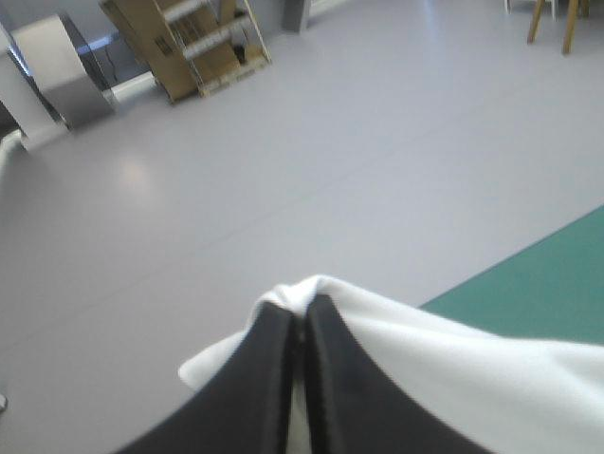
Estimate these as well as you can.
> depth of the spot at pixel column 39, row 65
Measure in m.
Around 4.158 m.
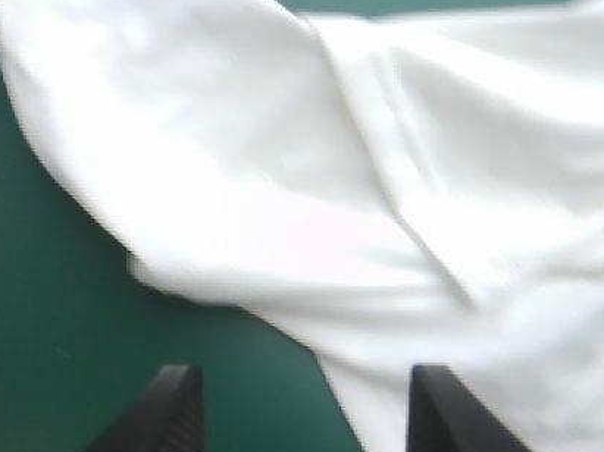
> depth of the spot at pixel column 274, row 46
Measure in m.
Around 0.291 m.
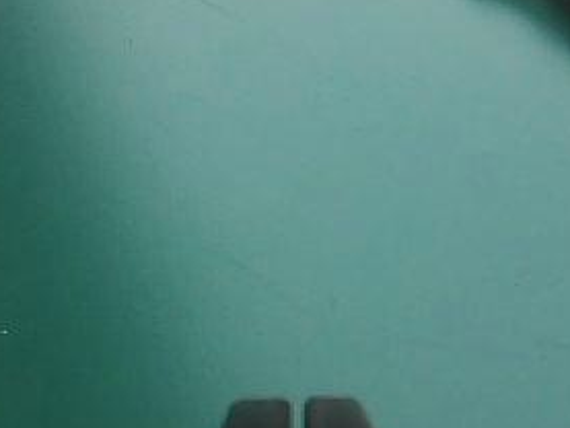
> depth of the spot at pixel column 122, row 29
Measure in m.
Around 0.400 m.
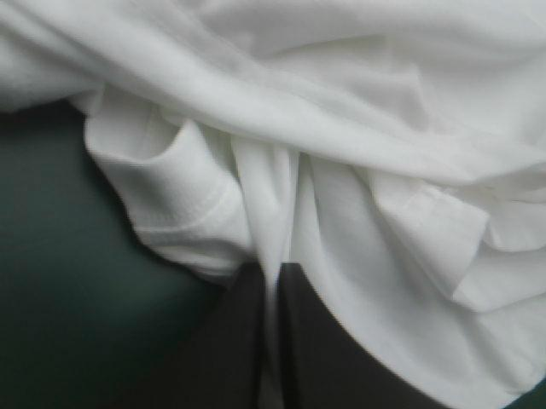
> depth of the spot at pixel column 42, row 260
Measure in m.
Around 0.094 m.
